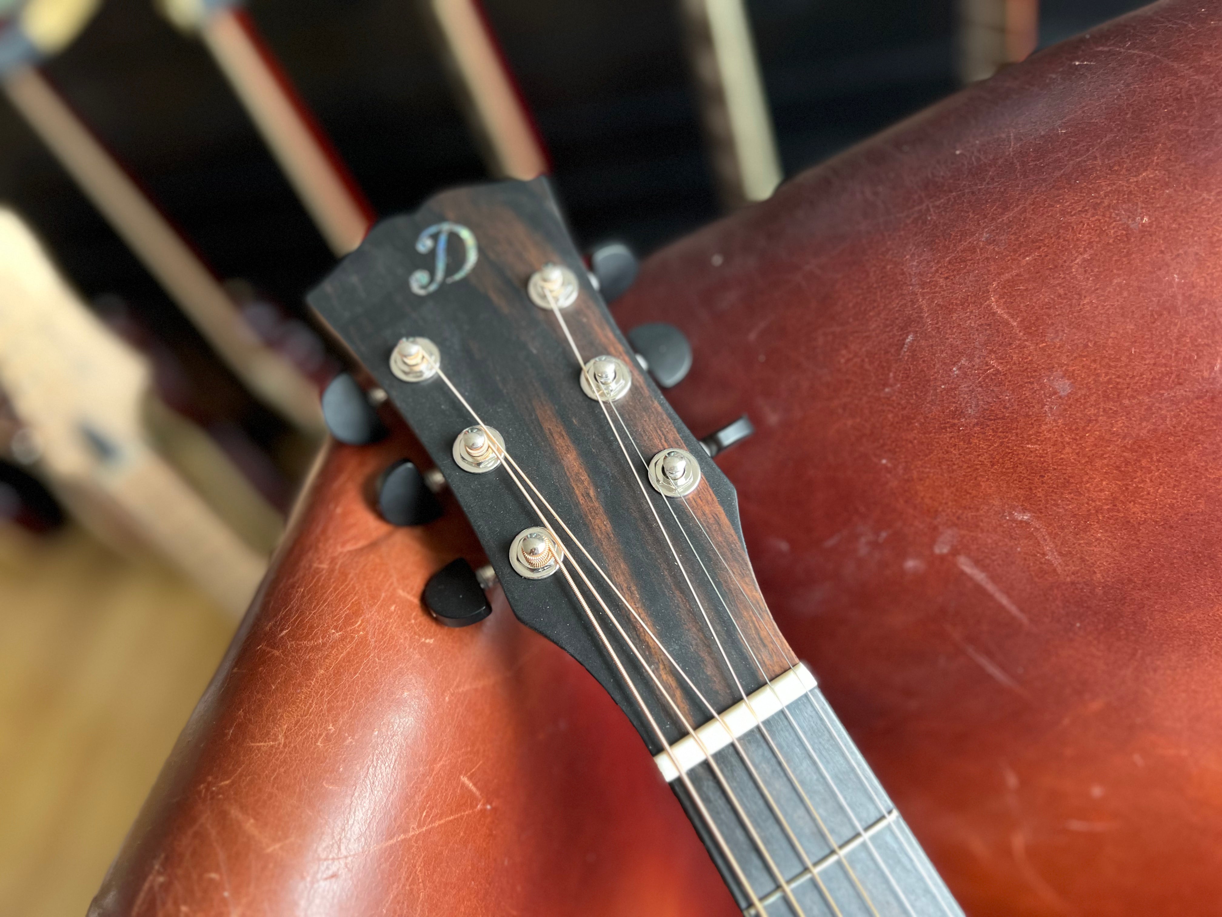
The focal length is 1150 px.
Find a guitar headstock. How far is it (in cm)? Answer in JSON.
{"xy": [557, 449], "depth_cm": 29.4}
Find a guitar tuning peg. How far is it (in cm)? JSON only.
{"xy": [352, 411], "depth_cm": 30.9}
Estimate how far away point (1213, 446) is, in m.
0.28
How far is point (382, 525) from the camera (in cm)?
29.8
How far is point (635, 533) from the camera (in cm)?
28.6
